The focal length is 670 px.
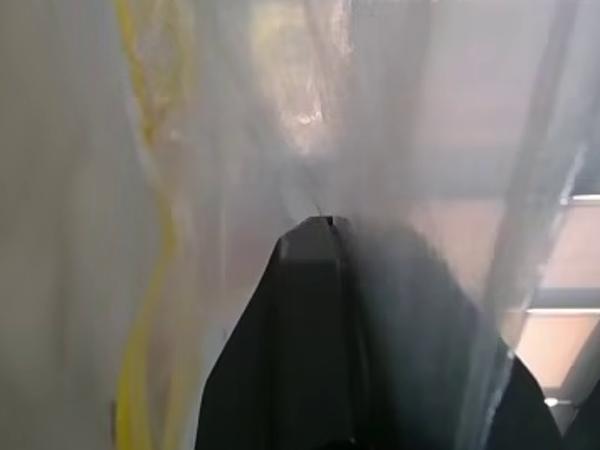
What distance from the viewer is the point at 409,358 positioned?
2.61 inches

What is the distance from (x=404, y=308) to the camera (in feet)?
0.22

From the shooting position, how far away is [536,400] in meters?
0.07

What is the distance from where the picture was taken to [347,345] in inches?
2.76
